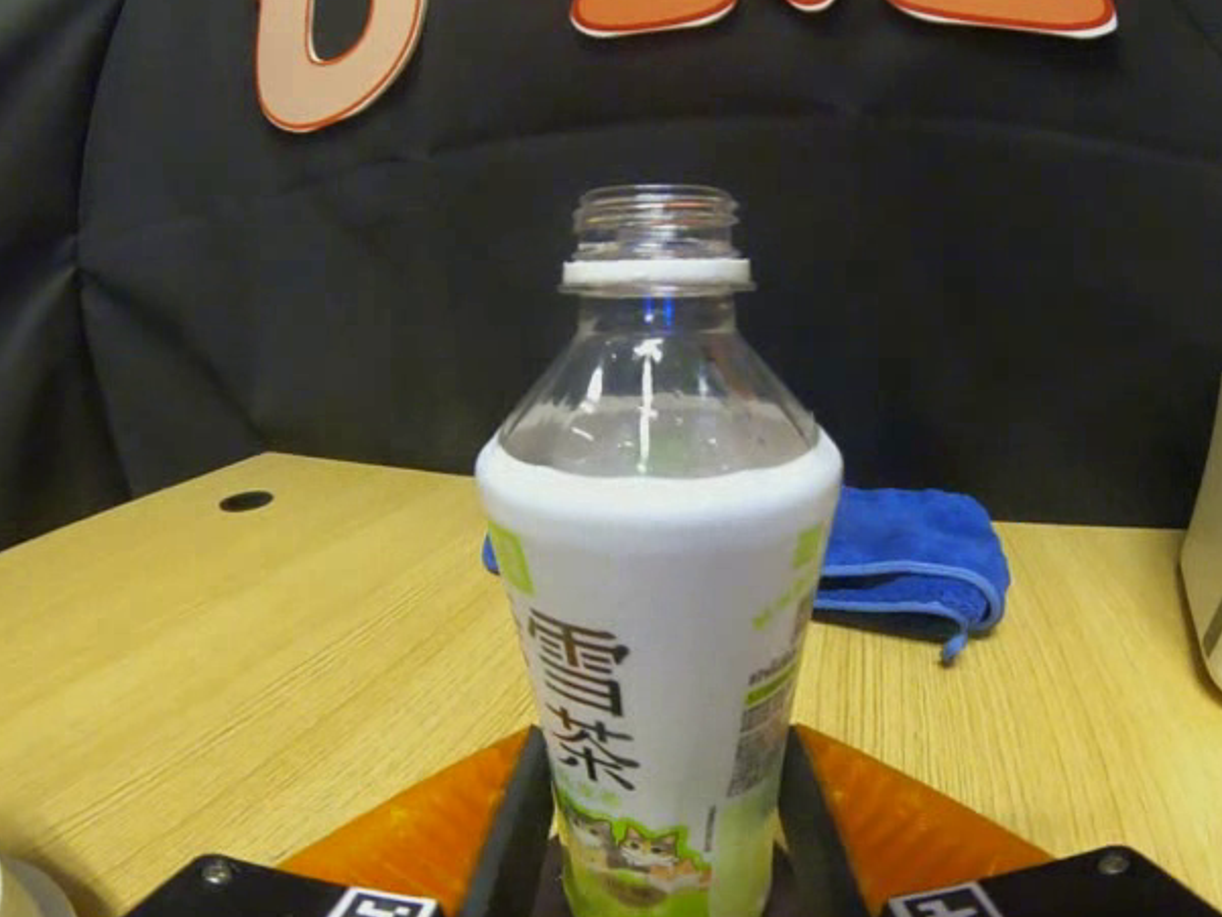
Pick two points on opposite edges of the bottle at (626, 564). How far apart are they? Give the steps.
True size ≈ 4.7 cm
Opposite edges: (490, 540), (812, 597)
Size in the image = √((812 − 490)² + (597 − 540)²) = 327 px
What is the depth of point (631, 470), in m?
0.081
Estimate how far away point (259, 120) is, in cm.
46.9
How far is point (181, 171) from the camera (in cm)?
51.8
